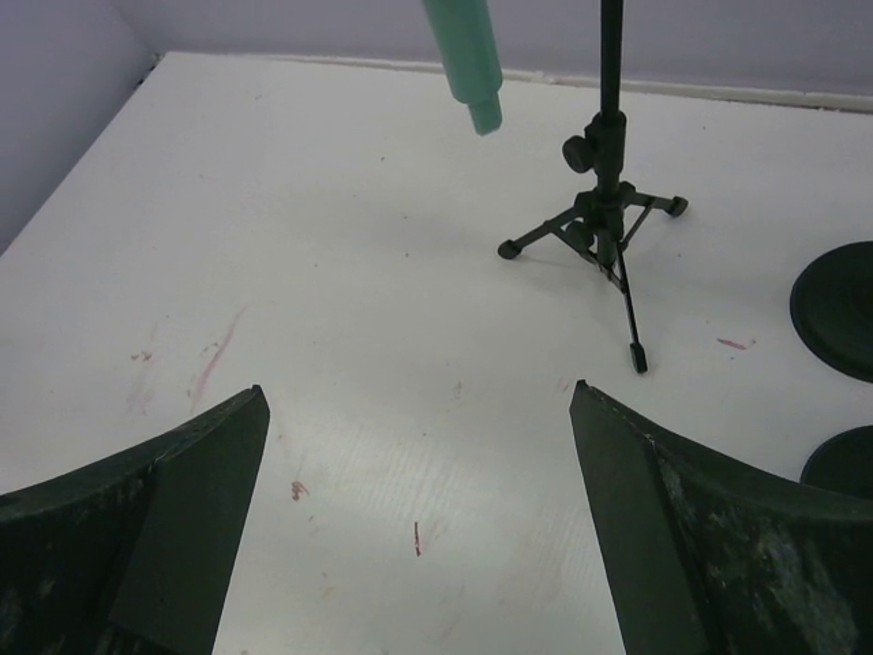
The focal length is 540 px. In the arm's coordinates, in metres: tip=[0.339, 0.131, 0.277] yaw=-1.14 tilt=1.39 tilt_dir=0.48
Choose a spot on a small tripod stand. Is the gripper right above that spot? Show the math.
Small tripod stand: at (598, 150)
Spot straight below the gripper: (522, 539)
Error right in the image: about 0.078 m
Error up in the image: about 0.188 m
Image right, in the arm's axes = (cos(yaw), sin(yaw)) = (cos(-1.14), sin(-1.14)) = (0.418, -0.909)
Image up, in the arm's axes = (-sin(yaw), cos(yaw)) = (0.909, 0.418)
Move = error right * image right + error up * image up = 0.078 * (0.418, -0.909) + 0.188 * (0.909, 0.418) = (0.203, 0.008) m
Target = tip + move = (0.339, 0.131) + (0.203, 0.008) = (0.542, 0.139) m
Distance to move = sqrt(0.203^2 + 0.008^2) = 0.203 m
Lined up (within 0.02 m)? 0.203 >= 0.02, so no
